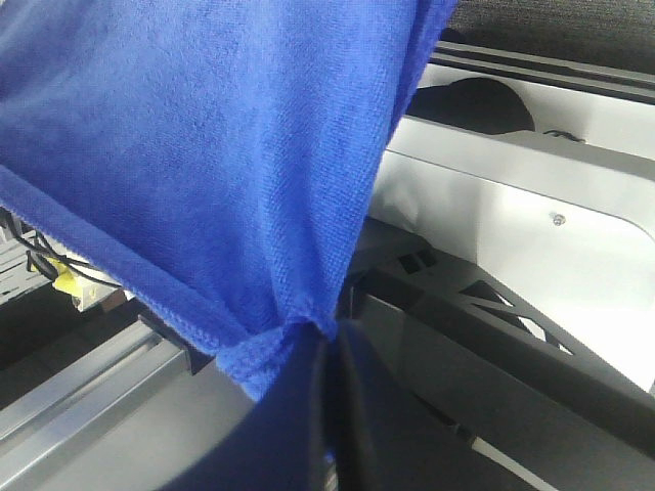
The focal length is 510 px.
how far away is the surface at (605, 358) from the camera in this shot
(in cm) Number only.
40.9

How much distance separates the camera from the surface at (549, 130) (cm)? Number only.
52.8

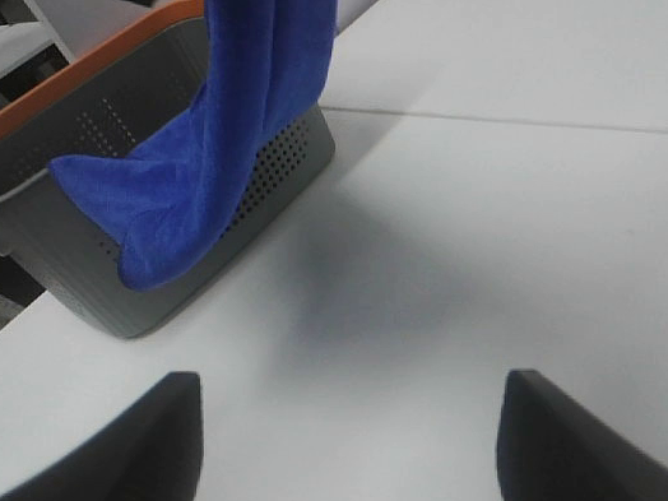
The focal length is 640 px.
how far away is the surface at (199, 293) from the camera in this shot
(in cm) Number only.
65.2

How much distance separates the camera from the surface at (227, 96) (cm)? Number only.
28.0

